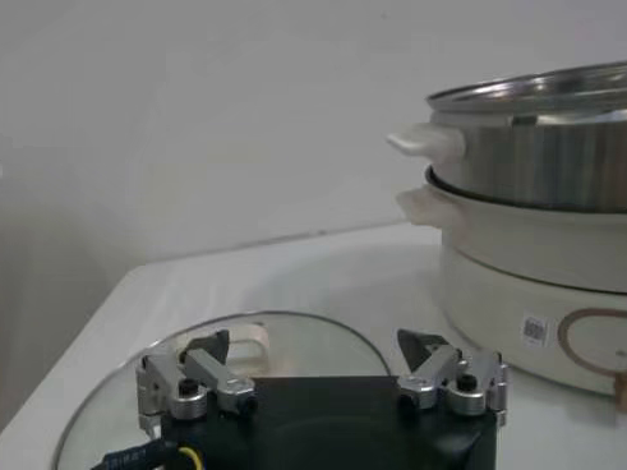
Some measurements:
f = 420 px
farther from camera (the point at (x=109, y=100) vs the point at (x=621, y=150)): point at (x=109, y=100)
depth of the point at (x=427, y=208) (metres): 0.373
line length the point at (x=427, y=208) to the point at (x=405, y=319) (metres): 0.138
measured depth of the point at (x=405, y=319) (metres): 0.452
spatial distance the point at (x=256, y=155) to the point at (x=233, y=134) (metres): 0.048
line length the point at (x=621, y=150) to the point at (x=266, y=56) (metres): 0.503
